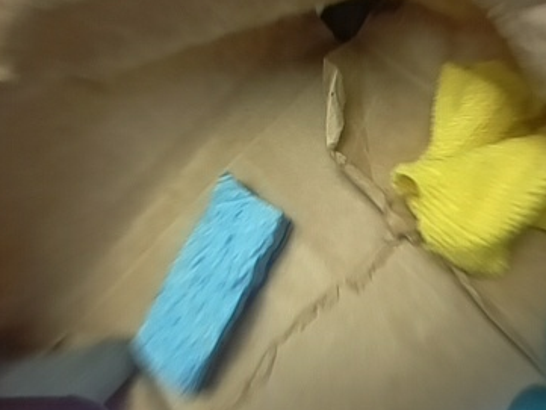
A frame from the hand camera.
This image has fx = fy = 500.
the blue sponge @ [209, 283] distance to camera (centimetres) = 16.2
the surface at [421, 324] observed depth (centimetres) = 16.8
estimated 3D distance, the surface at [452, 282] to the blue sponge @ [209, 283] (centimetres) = 8.4
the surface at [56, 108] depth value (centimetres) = 16.5
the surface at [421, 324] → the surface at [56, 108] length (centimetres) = 14.1
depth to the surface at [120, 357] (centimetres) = 15.9
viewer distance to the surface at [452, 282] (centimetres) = 17.0
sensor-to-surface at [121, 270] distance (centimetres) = 19.1
